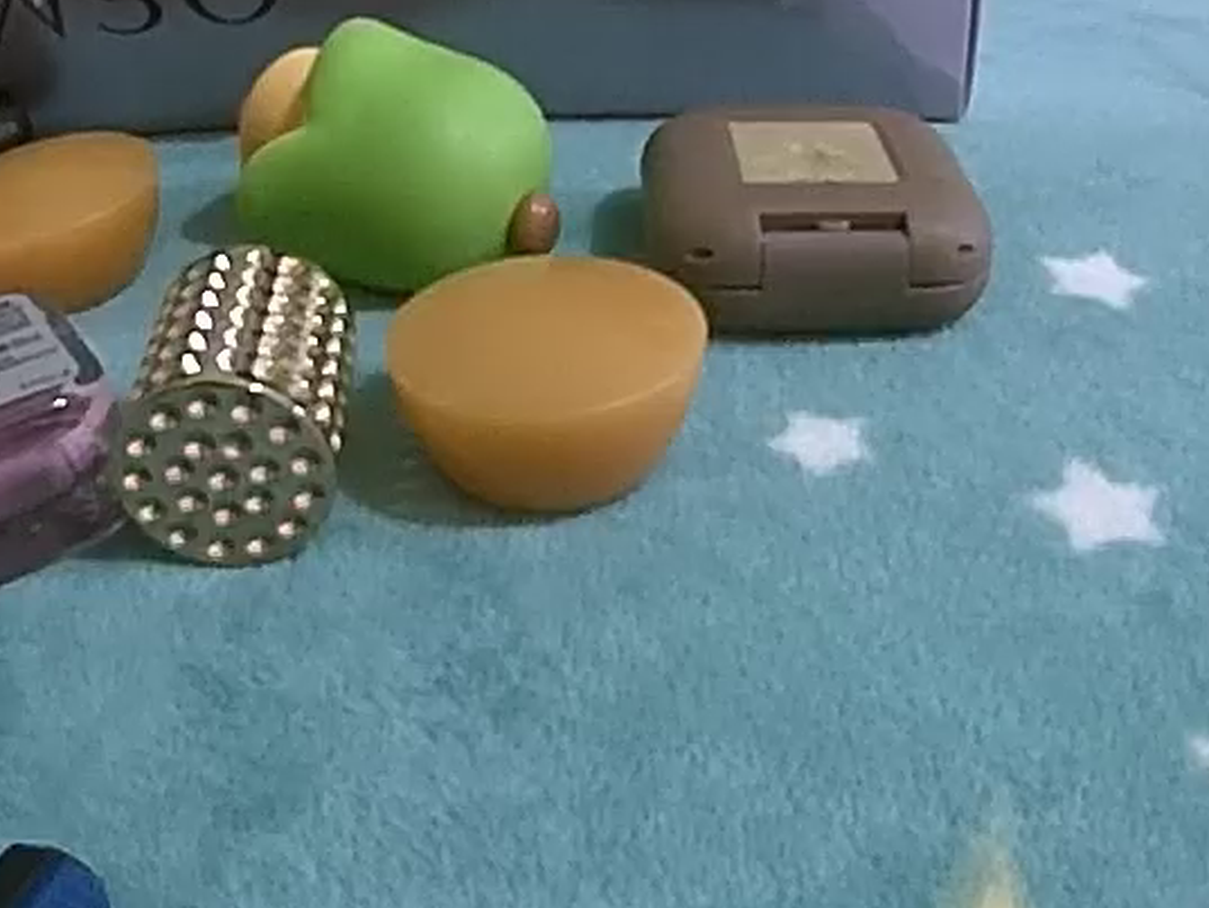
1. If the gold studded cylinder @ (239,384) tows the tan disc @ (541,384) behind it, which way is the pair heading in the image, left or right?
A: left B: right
A
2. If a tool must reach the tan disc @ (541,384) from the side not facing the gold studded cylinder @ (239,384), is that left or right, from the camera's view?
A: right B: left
A
